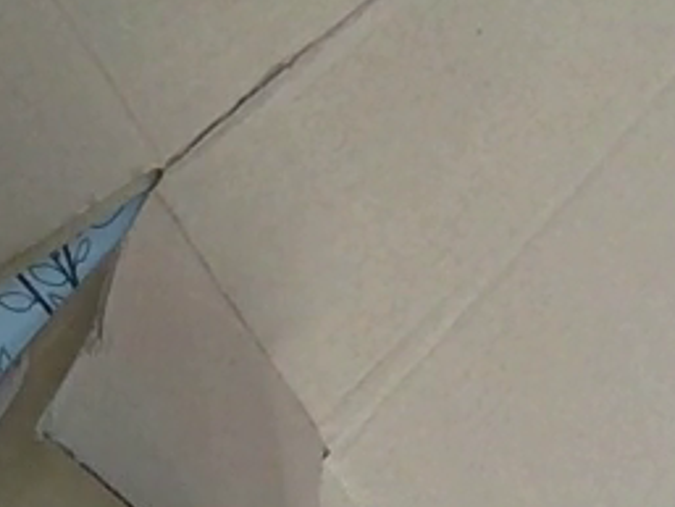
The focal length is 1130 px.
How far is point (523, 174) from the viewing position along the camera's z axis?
0.23 metres

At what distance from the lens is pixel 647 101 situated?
0.26 meters

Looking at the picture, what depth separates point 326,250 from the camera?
0.20 m

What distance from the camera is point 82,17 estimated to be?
0.17 meters

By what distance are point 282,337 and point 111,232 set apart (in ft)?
0.12

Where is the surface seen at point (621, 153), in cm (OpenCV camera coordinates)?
(6.2, -2.1, 25.0)

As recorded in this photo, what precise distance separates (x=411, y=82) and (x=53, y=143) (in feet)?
0.23

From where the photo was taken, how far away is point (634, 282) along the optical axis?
0.839ft

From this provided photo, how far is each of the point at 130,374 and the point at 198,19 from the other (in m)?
0.06

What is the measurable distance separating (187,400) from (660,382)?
0.442ft

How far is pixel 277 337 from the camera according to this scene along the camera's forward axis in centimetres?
19.3

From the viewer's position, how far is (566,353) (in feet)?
0.79

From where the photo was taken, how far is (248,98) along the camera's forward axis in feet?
0.61

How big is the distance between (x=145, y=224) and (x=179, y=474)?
0.04m

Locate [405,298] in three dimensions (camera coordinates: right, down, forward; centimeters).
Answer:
(1.3, 0.9, 21.1)

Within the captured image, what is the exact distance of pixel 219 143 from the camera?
183 mm

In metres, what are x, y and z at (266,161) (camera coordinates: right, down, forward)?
(-0.012, -0.014, 0.189)

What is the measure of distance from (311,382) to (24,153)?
64mm
